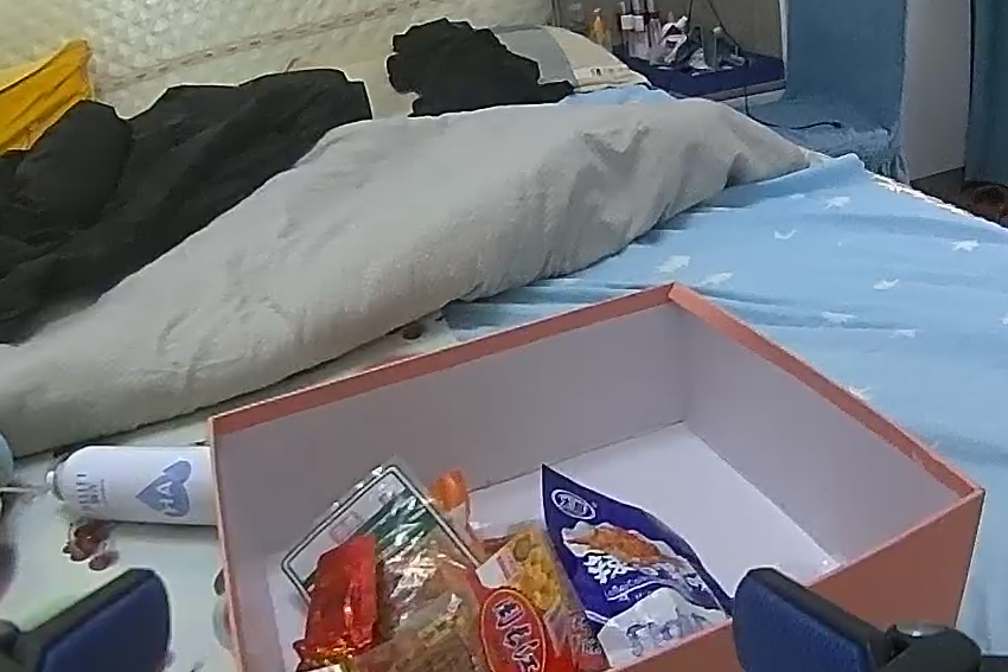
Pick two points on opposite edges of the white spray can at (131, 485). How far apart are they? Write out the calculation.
True size ≈ 5.7 cm
Edge pixels: (131, 521), (133, 445)
Apparent size = sqrt((133 - 131)^2 + (521 - 445)^2) = 76 px
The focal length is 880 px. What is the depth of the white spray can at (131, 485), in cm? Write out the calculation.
Distance from the camera = focal length * true size / apparent size = 880 * 5.7 / 76 = 66.0 cm
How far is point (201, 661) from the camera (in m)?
0.51
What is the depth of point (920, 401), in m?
0.60
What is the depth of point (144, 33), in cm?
183.2
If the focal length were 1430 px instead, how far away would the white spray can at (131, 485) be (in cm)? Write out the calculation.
Distance from the camera = focal length * true size / apparent size = 1430 * 5.7 / 76 = 107.2 cm
